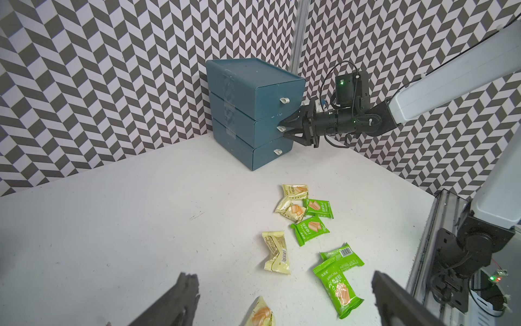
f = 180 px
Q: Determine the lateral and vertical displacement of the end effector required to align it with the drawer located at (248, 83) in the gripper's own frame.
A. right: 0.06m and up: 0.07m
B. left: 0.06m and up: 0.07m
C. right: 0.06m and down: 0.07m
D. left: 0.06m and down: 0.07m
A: B.
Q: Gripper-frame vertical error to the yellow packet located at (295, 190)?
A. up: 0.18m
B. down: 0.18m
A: B.
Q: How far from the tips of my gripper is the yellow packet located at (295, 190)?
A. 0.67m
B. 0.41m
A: B.
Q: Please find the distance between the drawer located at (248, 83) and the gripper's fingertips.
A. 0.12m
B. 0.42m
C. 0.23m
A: B.
